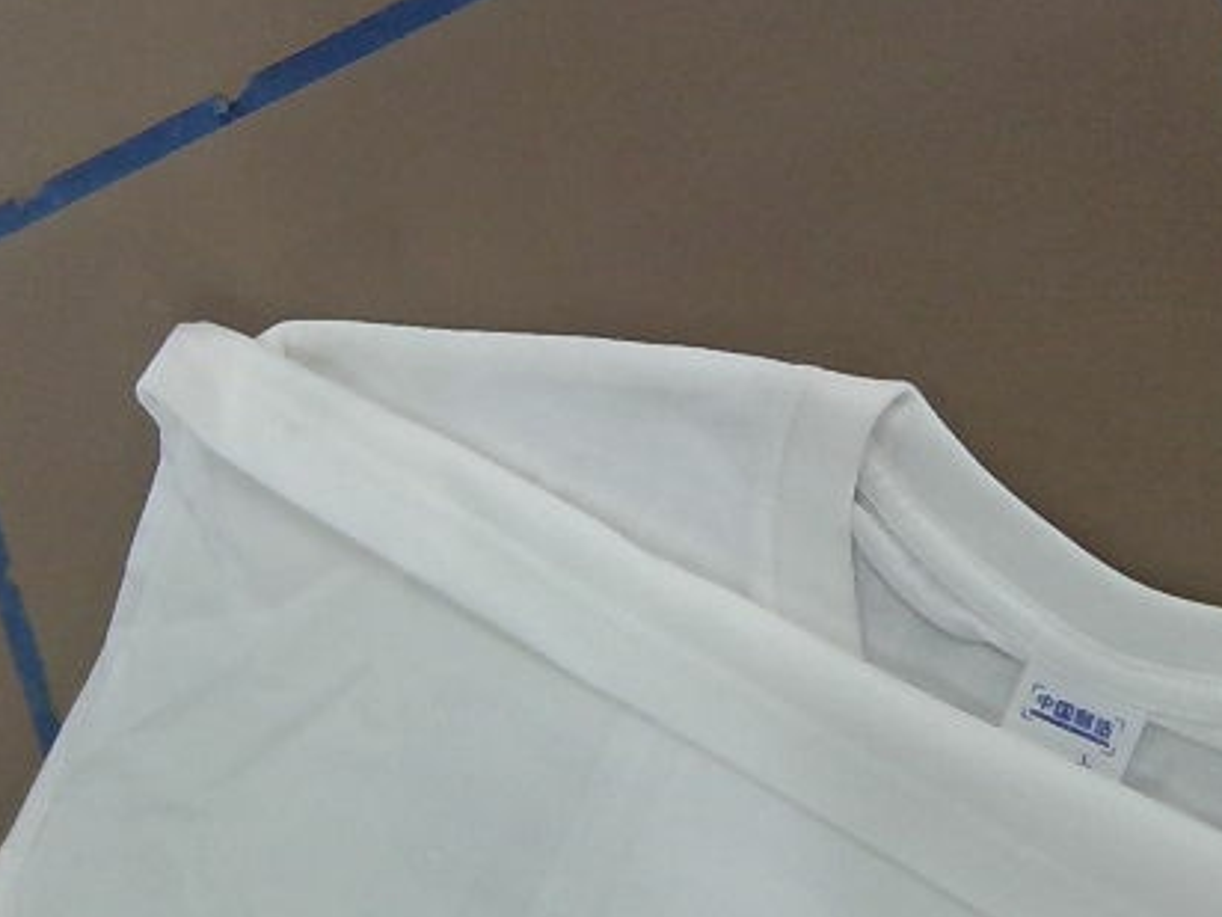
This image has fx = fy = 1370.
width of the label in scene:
18 mm.
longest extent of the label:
30 mm.
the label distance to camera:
332 mm.
